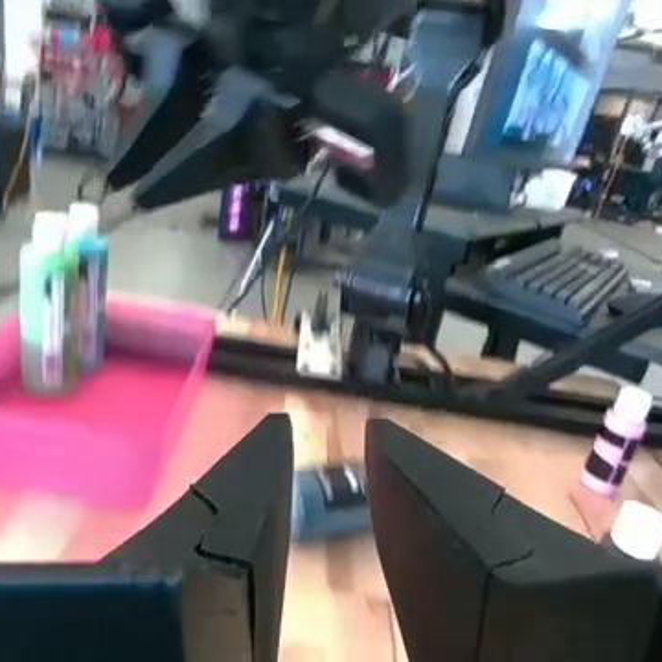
The pink tray seen at 79,444 relative to the end effector axis, up/down, as seen from the wrist camera? (in mm) Digits only. Count down as positive. Answer: +153
What is the remaining forward travel for the fingers to reach the pink tray seen at 79,444? (in mm) Digits only. Answer: 260
Does reaching the pink tray seen at 79,444 mean moving the hand left or right? Answer: left
